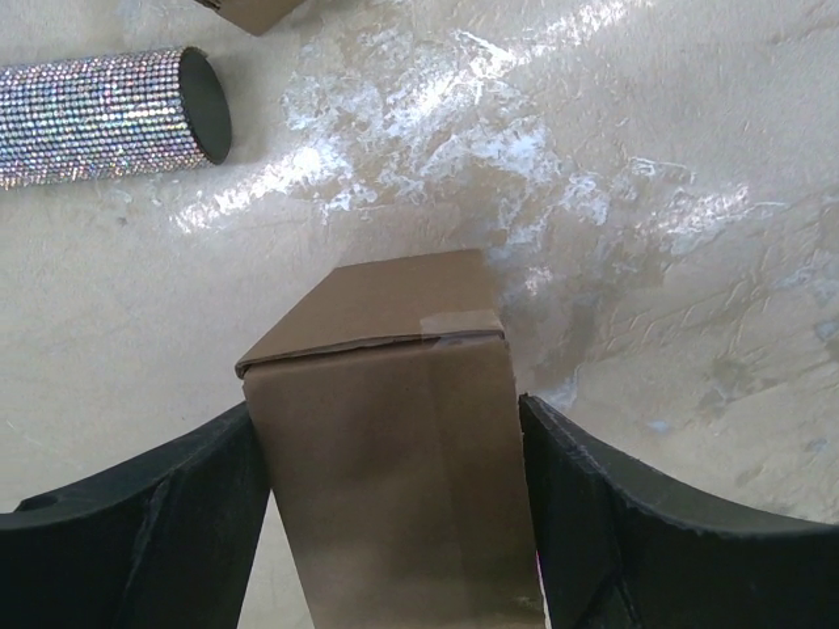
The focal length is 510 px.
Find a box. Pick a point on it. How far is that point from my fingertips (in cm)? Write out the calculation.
Where the fingertips would meet: at (399, 403), depth ≈ 14.8 cm
Box: at (380, 389), depth ≈ 11.3 cm
Forward = object depth - fingertip depth = 11.3 - 14.8 = -3.5 cm
Right of the fingertips ≈ -0.2 cm
Down from the fingertips ≈ -0.9 cm
Distance = sqrt(forward^2 + right^2 + down^2) = sqrt((-3.5)^2 + (-0.2)^2 + (-0.9)^2) = 3.6 cm
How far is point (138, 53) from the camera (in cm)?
16.3
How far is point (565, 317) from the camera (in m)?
0.21
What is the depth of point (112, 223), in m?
0.21
